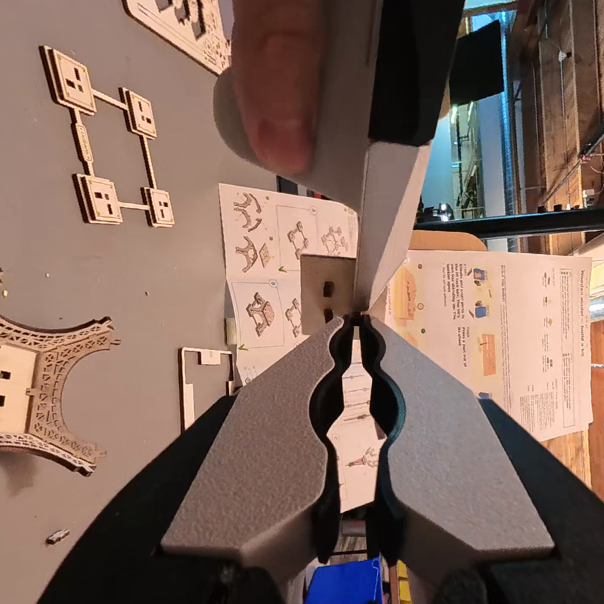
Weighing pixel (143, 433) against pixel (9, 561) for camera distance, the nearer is pixel (9, 561).
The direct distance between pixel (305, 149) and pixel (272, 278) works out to 32.7 cm.
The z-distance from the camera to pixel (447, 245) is 55.7 cm.
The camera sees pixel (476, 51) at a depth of 181.5 cm.
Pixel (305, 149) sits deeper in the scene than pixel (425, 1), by 3.4 cm.
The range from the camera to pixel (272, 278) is 44.0 cm.
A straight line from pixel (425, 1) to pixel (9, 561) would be 24.1 cm long.
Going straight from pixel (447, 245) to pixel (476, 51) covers 168.8 cm.
